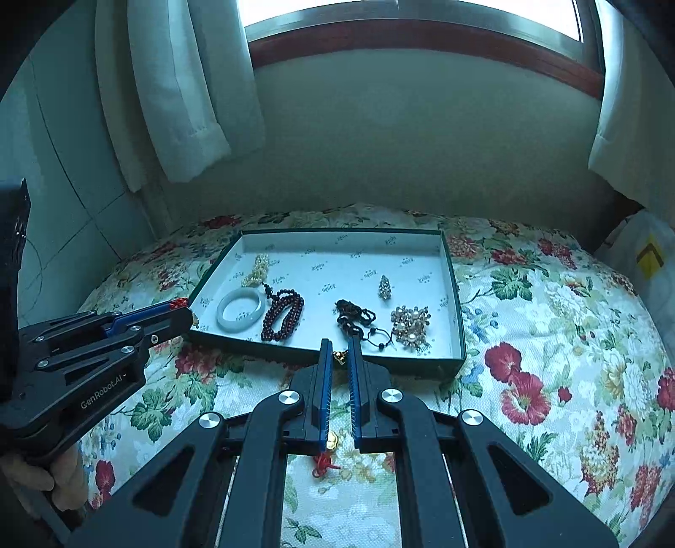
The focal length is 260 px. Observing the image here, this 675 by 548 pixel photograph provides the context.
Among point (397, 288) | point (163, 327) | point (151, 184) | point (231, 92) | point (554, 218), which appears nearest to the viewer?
point (163, 327)

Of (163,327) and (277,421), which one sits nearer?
(277,421)

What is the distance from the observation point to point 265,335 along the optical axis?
0.282 meters

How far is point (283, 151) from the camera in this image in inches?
20.51

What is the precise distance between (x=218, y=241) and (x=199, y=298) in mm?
233

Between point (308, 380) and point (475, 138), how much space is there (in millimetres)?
559

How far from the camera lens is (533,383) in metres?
0.198

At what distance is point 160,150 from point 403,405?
525 mm

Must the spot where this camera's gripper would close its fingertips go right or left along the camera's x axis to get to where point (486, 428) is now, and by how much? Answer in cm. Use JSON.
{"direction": "right", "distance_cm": 3.9}

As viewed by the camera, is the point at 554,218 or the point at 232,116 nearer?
the point at 232,116

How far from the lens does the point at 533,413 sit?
17.5cm

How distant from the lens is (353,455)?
0.184m

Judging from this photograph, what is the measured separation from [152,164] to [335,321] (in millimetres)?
623

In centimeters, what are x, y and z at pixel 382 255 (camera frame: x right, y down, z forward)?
(6.1, -3.9, 37.6)

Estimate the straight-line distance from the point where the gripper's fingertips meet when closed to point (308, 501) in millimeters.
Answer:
148

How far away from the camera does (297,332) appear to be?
0.289 meters

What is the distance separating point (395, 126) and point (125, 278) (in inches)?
26.52

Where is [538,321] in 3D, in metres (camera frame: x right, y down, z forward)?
(0.249, 0.049, 0.252)

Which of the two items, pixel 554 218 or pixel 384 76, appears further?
pixel 554 218

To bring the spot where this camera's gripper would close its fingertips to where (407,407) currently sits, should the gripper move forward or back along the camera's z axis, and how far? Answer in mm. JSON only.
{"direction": "back", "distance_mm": 63}

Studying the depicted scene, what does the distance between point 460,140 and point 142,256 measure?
0.786m

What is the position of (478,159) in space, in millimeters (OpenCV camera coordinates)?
(296, -264, 452)

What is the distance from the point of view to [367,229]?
1.227ft

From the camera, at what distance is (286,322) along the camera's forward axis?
0.290m

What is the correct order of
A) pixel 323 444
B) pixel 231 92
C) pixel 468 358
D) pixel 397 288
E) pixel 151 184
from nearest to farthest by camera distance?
pixel 323 444 → pixel 468 358 → pixel 397 288 → pixel 231 92 → pixel 151 184

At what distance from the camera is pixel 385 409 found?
6.9 cm

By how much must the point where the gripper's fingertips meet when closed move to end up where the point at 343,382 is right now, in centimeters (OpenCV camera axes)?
(0.2, 6.2, 11.0)
